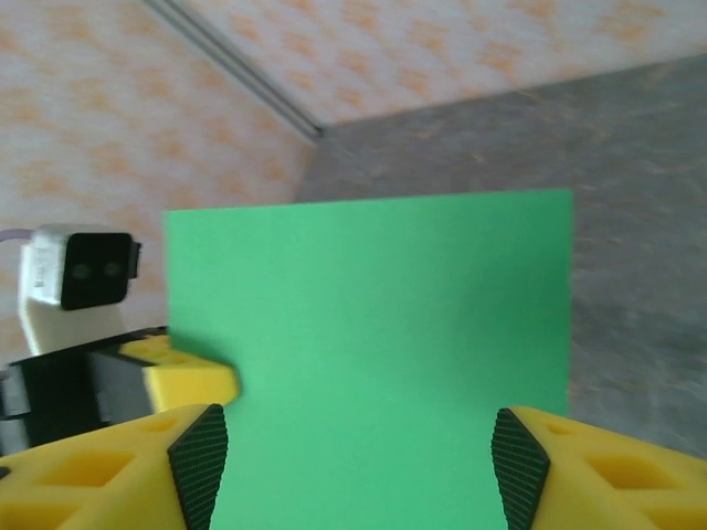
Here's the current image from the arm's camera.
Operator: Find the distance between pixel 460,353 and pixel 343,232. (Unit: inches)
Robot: 2.5 inches
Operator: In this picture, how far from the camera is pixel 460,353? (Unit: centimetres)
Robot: 14.8 centimetres
